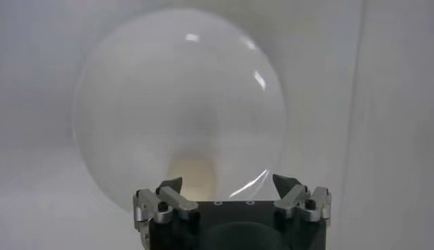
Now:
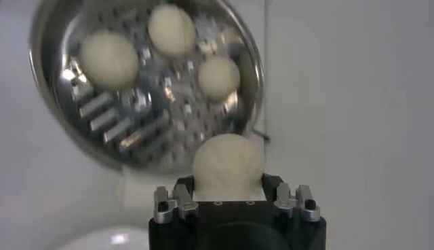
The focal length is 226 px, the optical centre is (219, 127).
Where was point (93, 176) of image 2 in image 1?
out of view
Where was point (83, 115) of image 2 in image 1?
out of view
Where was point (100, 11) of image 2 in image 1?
out of view
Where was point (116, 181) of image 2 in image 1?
out of view
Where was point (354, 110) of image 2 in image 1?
out of view
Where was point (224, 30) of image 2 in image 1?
out of view
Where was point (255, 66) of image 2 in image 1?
out of view
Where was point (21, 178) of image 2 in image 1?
out of view
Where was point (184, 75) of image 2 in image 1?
out of view
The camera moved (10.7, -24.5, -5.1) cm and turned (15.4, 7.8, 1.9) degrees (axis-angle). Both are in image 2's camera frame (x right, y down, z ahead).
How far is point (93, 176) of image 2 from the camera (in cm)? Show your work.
In image 1: out of view, so can't triangulate
Depth by eye ≈ 42.3 cm
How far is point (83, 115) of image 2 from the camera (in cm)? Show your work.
In image 1: out of view, so can't triangulate
Depth by eye ≈ 30.0 cm
